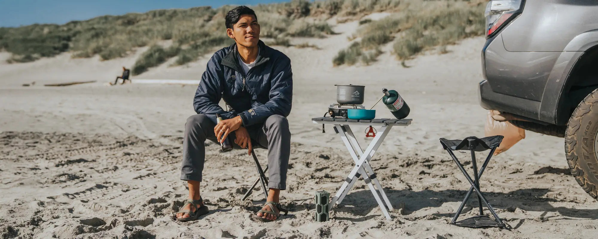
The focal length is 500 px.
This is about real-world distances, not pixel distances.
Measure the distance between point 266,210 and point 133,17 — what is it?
143 ft

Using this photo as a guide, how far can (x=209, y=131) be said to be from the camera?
140 inches

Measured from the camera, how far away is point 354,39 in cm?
2169

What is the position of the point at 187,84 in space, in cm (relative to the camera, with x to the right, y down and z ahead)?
(-337, -107, 1502)

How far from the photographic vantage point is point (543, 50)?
338 cm

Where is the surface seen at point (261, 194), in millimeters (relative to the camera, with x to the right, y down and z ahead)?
(-318, 633, 4234)

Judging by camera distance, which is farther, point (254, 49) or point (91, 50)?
point (91, 50)

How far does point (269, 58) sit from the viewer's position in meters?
3.70

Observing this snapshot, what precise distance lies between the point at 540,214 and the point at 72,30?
38512 millimetres

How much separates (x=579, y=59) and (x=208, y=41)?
865 inches

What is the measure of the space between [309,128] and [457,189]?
3.76m

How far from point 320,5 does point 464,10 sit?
40.6ft

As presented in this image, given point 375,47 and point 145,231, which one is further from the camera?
point 375,47

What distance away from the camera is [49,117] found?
9.14 meters

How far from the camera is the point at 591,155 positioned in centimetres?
324

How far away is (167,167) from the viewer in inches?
211

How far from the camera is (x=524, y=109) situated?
142 inches

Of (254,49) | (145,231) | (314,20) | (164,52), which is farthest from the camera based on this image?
(314,20)

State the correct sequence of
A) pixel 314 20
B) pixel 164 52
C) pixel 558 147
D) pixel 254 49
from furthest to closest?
pixel 314 20 > pixel 164 52 > pixel 558 147 > pixel 254 49

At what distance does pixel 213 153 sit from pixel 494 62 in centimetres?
360

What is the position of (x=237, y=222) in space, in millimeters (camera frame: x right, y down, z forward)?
(-404, 681, 3301)

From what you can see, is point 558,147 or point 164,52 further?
point 164,52

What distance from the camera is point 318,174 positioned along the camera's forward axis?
5004 mm
